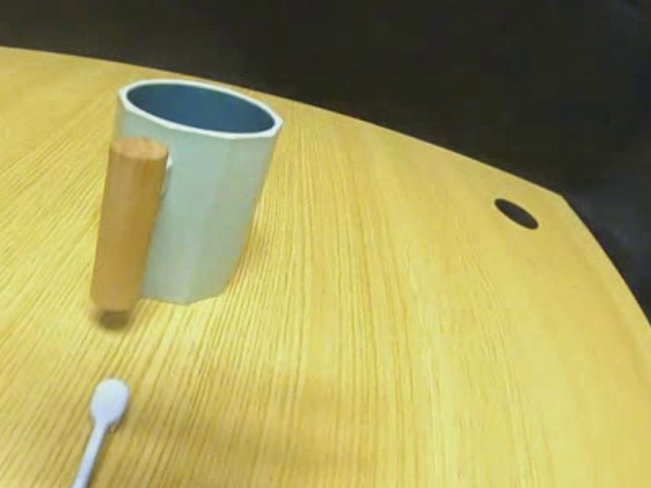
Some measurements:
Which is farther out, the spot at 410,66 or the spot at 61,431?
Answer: Comparing the spot at 61,431 and the spot at 410,66, the more distant object is the spot at 410,66.
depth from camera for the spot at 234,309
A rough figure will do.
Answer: The distance from the camera to the spot at 234,309 is 0.26 meters.
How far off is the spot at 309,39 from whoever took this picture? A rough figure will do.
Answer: The range from the camera to the spot at 309,39 is 0.55 meters.
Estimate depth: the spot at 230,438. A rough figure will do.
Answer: The spot at 230,438 has a depth from the camera of 0.19 meters.
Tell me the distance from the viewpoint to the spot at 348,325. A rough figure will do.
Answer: The camera's distance to the spot at 348,325 comes out to 0.28 meters.
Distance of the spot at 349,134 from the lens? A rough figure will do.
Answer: The depth of the spot at 349,134 is 0.56 meters.
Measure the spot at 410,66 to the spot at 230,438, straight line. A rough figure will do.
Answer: From the spot at 410,66 to the spot at 230,438 it is 0.51 meters.
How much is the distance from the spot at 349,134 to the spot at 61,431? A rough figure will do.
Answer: In the real scene, the spot at 349,134 and the spot at 61,431 are separated by 0.47 meters, point to point.
